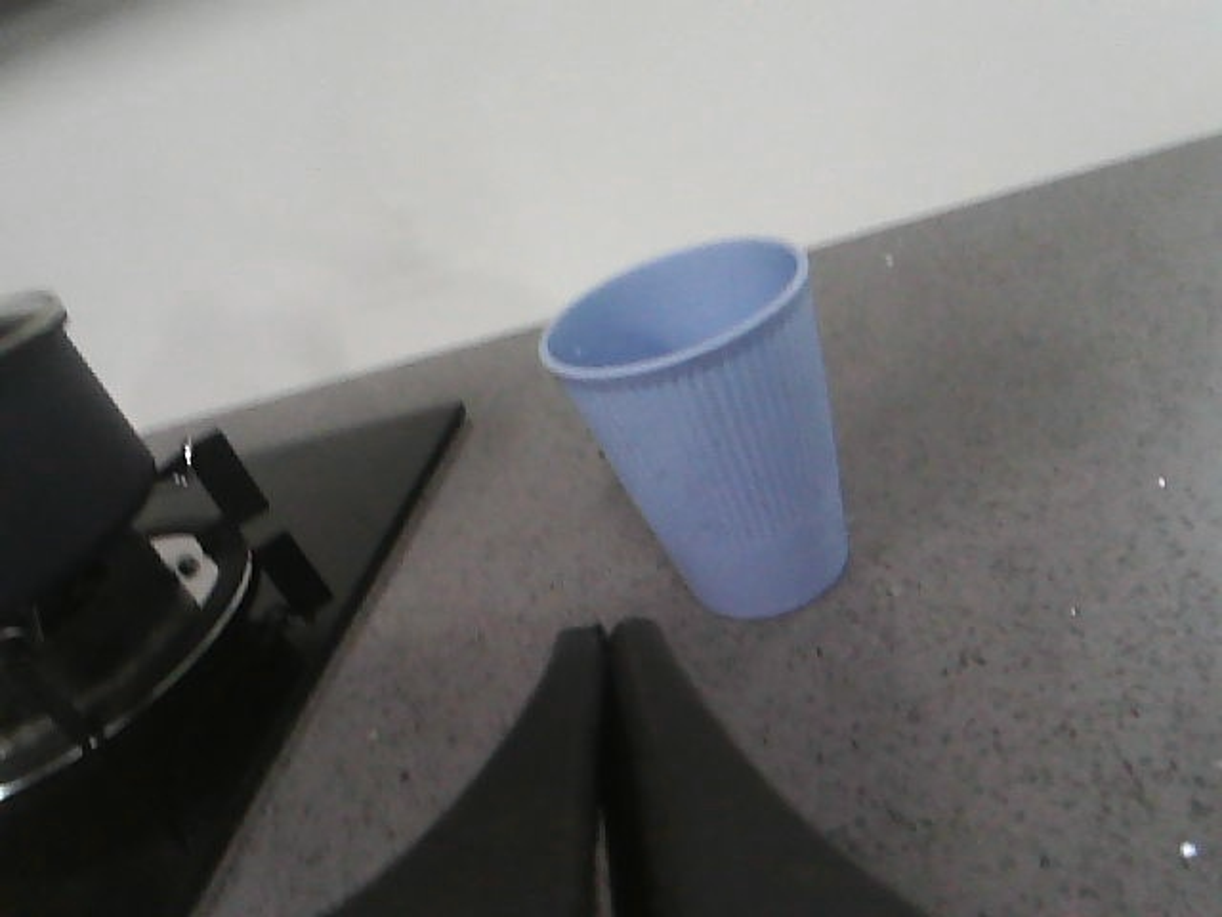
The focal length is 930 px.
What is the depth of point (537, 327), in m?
0.60
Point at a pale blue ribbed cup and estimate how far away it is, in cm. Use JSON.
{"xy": [690, 362], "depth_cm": 23.6}
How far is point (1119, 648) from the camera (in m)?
0.25
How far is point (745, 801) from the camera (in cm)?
7.3
